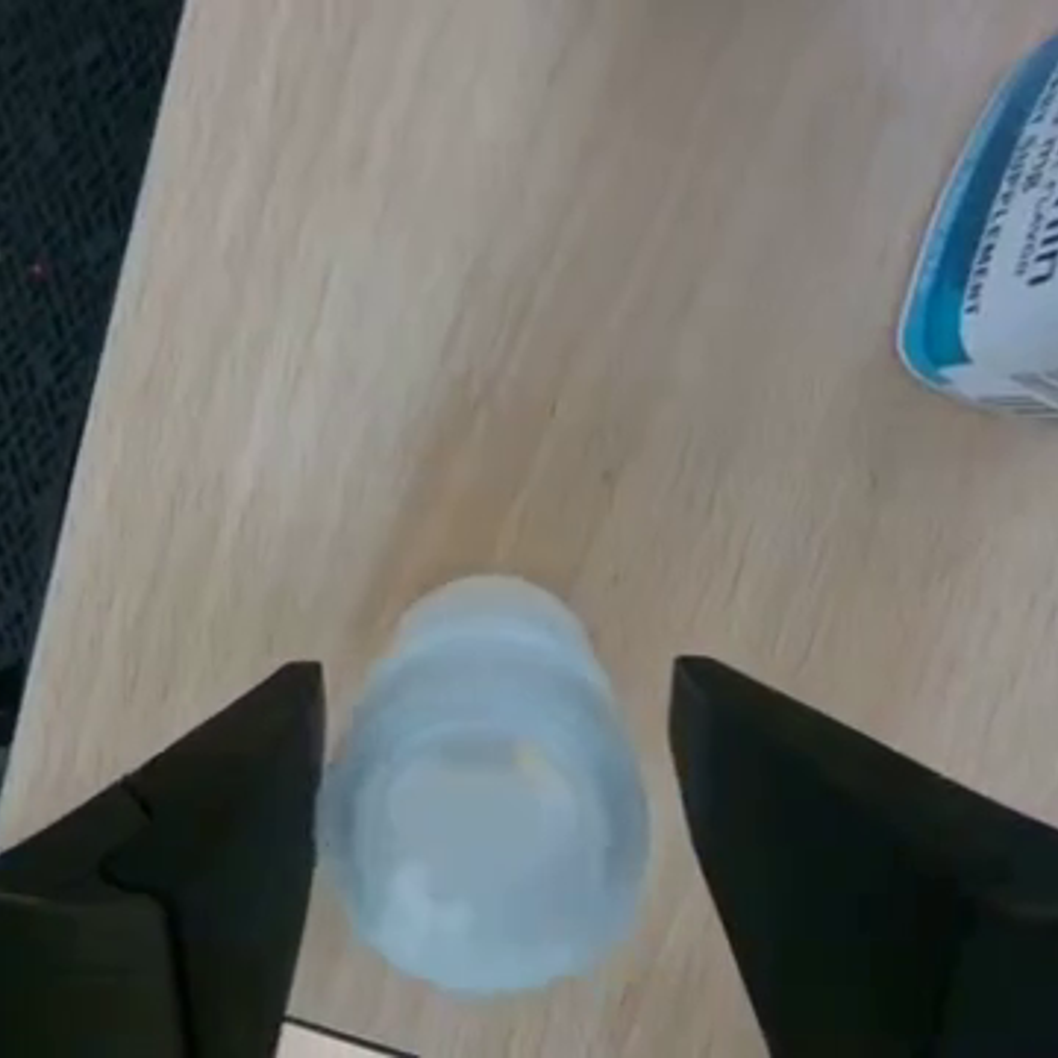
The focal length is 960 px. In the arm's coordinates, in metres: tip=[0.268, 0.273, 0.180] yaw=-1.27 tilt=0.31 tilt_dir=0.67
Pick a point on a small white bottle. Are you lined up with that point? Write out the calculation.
Small white bottle: at (480, 827)
Going straight down, the gripper lands at: (497, 706)
Offset right in the image ≈ -0.001 m
Offset up in the image ≈ -0.006 m
Image right, in the arm's axes = (cos(yaw), sin(yaw)) = (cos(-1.27), sin(-1.27)) = (0.296, -0.955)
Image up, in the arm's axes = (-sin(yaw), cos(yaw)) = (0.955, 0.296)
Move = offset right * image right + offset up * image up = -0.001 * (0.296, -0.955) + (-0.006) * (0.955, 0.296) = (-0.006, -0.001) m
Target = tip + move = (0.268, 0.273) + (-0.006, -0.001) = (0.262, 0.272) m
Distance to move = sqrt((-0.006)^2 + (-0.001)^2) = 0.006 m
Lined up (within 0.02 m)? 0.006 < 0.02, so yes
